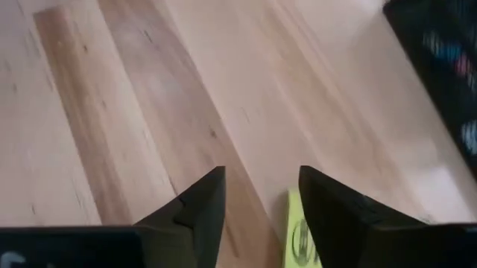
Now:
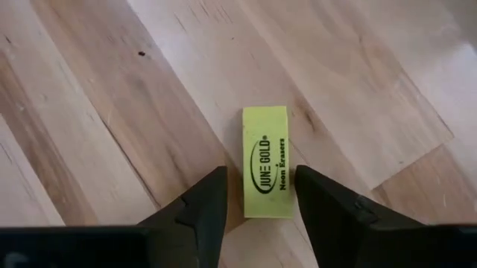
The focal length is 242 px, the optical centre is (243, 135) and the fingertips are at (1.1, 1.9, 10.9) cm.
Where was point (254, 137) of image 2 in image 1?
[296, 217]
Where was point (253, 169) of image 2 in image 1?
[294, 244]
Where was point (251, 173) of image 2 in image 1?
[292, 248]
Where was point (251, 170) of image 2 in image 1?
[292, 245]
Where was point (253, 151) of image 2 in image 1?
[295, 229]
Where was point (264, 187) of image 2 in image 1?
[301, 260]
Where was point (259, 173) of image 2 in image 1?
[299, 248]
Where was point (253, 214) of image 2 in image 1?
out of view
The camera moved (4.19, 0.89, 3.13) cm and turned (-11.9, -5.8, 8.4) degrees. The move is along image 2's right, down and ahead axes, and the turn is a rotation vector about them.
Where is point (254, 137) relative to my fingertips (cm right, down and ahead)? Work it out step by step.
Match in image 1: (296, 217)
Lens distortion: small
Corrected for the turn = (296, 217) rotated by (11.9, 5.8, -8.4) degrees = (327, 156)
Shift in x = 327 - 254 = 73 px
Pixels from centre = 327 - 243 = 84 px
Depth = (focal length * move right - pixels from centre * move ahead) / shift = (242 * 4.19 - 84 * 3.13) / 73 = (1013.98 - 262.92) / 73 = 751.06 / 73 = 10.3 cm
Right of the camera = (x - centre x) * depth / focal length = (254 - 243) * 10.3 / 242 = 0.5 cm
Down from the camera = (y - centre y) * depth / focal length = (137 - 135) * 10.3 / 242 = 0.1 cm
Offset = (right, down, depth) - fingertips = (0.5, 0.1, 10.3) - (1.1, 1.9, 10.9) = (-0.6, -1.8, -0.6) cm
Between the fingers? no
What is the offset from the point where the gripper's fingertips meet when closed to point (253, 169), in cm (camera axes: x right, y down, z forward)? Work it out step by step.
Match in image 1: (294, 244)
Lens distortion: small
Corrected for the turn = (294, 244) rotated by (11.9, 5.8, -8.4) degrees = (327, 180)
Shift in x = 327 - 253 = 74 px
Pixels from centre = 327 - 243 = 84 px
Depth = (focal length * move right - pixels from centre * move ahead) / shift = (242 * 4.19 - 84 * 3.13) / 74 = (1013.98 - 262.92) / 74 = 751.06 / 74 = 10.1 cm
Right of the camera = (x - centre x) * depth / focal length = (253 - 243) * 10.1 / 242 = 0.4 cm
Down from the camera = (y - centre y) * depth / focal length = (169 - 135) * 10.1 / 242 = 1.4 cm
Offset = (right, down, depth) - fingertips = (0.4, 1.4, 10.1) - (1.1, 1.9, 10.9) = (-0.7, -0.5, -0.8) cm
Between the fingers? yes
